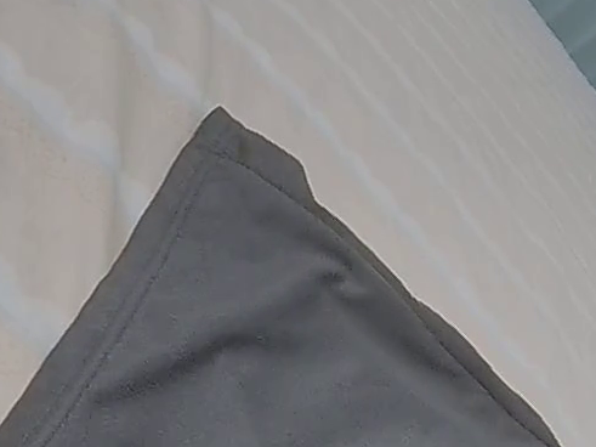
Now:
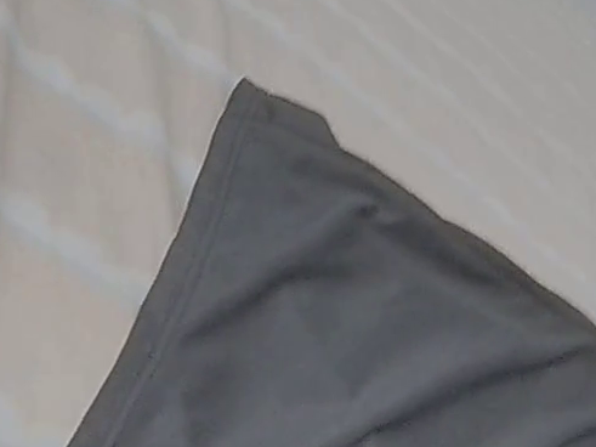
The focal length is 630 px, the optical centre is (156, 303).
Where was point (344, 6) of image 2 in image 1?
[339, 54]
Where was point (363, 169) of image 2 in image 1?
[334, 229]
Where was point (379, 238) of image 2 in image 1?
[339, 310]
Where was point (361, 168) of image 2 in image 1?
[331, 227]
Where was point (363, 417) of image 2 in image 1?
out of view
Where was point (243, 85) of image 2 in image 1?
[217, 115]
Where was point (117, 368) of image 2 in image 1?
[6, 424]
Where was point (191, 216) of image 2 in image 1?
[129, 254]
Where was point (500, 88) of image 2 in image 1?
[485, 168]
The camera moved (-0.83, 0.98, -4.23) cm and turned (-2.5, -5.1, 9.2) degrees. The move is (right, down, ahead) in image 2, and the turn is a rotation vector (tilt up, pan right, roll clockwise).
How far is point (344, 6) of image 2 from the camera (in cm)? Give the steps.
Match in image 1: (339, 54)
Lens distortion: too large to triangulate
Estimated depth: about 43.4 cm
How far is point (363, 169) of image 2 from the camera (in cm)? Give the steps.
Match in image 1: (334, 229)
Lens distortion: too large to triangulate
Estimated depth: about 32.8 cm
